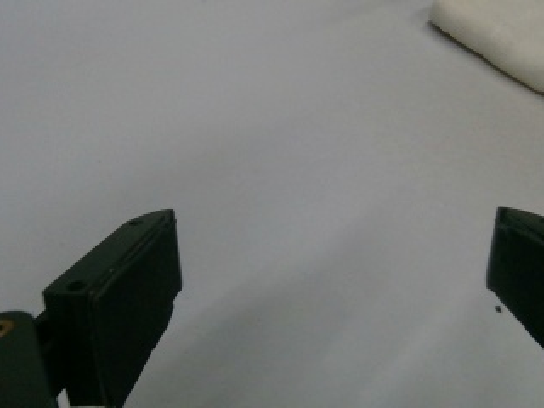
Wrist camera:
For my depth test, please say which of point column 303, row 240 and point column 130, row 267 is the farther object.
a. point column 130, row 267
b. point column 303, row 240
b.
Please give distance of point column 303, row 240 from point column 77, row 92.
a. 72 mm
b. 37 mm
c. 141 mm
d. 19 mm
c.
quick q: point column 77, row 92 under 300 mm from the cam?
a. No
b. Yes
b.
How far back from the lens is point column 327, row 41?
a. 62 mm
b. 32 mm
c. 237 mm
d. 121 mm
c.
